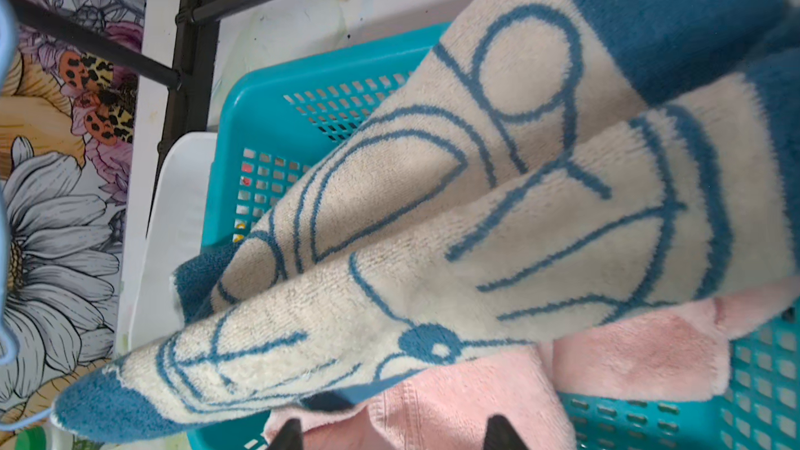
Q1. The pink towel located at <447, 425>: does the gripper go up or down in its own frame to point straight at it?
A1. Down.

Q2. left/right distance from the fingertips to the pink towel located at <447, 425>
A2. Right 3.2 cm.

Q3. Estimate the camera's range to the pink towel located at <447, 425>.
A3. 23.3 cm.

